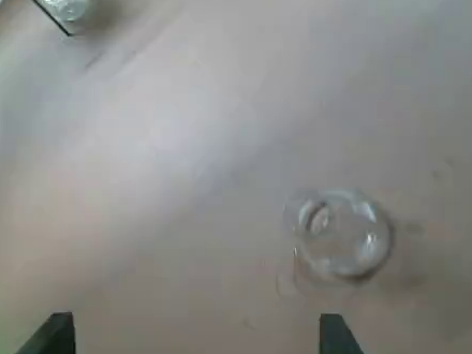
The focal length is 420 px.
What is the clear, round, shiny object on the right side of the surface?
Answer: A piece of clear glassware
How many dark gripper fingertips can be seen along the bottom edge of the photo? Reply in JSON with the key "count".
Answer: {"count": 2}
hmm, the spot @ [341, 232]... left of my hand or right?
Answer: right
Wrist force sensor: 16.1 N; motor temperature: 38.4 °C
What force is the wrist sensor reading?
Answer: 16.1 N
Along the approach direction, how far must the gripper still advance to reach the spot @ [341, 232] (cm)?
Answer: 27.6 cm
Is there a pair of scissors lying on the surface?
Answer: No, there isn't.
